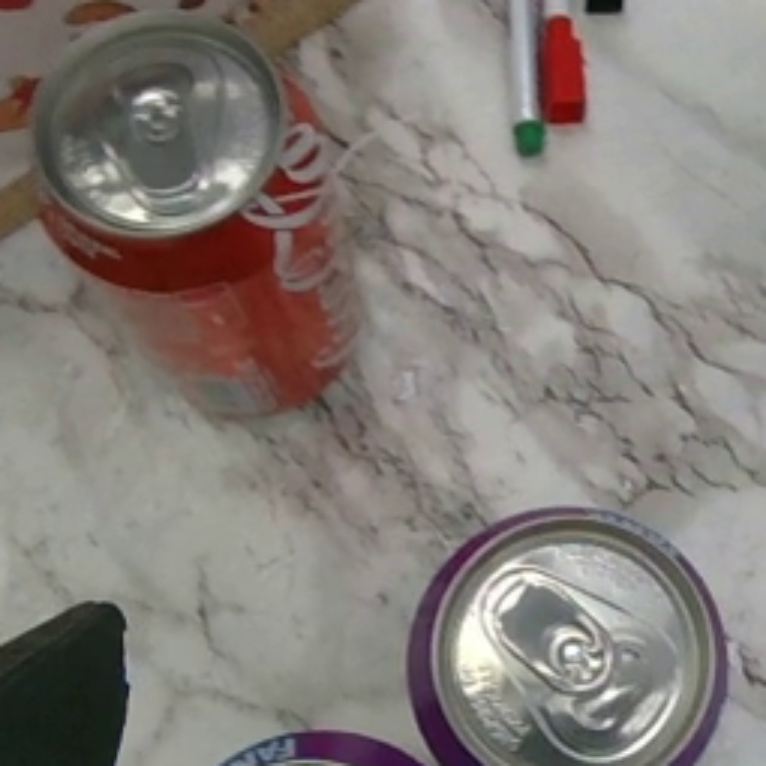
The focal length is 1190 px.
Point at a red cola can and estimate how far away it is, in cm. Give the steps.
Pixel: (187, 160)
Edge pixels: (103, 295), (316, 119)
Apparent size = √((316 − 103)² + (295 − 119)²) = 276 px
Actual size ≈ 6.1 cm
Depth = focal length × actual size / apparent size = 1190 × 6.1 / 276 = 26.3 cm
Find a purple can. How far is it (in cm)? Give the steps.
Pixel: (569, 641)
Edge pixels: (410, 666), (725, 666)
Apparent size = 725 − 410 = 315 px
Actual size ≈ 6.1 cm
Depth = focal length × actual size / apparent size = 1190 × 6.1 / 315 = 23.0 cm
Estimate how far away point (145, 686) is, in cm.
33.2
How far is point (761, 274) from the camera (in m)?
0.370
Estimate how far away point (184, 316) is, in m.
0.270
